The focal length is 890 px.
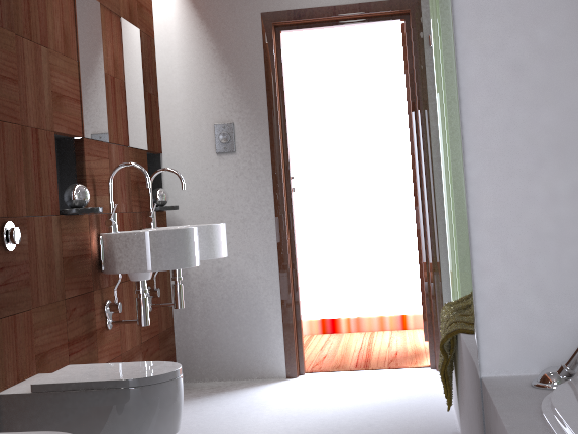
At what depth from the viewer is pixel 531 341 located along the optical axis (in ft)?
7.54

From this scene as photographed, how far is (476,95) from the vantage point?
2.31 metres

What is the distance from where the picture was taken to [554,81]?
7.48ft

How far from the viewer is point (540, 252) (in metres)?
2.29

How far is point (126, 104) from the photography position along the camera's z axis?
7.86 feet

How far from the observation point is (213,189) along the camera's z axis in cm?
237

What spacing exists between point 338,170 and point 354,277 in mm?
281

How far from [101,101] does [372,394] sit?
1.06 metres

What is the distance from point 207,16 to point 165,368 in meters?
0.94

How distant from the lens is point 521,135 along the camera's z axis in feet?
7.53

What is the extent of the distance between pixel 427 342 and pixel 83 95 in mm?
1125

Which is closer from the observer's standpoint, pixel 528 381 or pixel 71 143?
pixel 528 381

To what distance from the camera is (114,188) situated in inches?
94.6

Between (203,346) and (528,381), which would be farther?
(203,346)

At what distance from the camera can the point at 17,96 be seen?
2432mm

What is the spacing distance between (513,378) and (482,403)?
0.11m

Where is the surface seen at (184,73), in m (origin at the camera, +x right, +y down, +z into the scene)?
(-0.28, -0.38, 2.37)

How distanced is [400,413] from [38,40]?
1.39 meters

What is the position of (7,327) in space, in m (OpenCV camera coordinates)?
(-0.77, 0.30, 2.45)

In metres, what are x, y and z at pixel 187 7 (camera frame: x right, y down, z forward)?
(-0.27, -0.56, 2.37)

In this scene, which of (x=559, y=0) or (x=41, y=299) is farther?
(x=41, y=299)
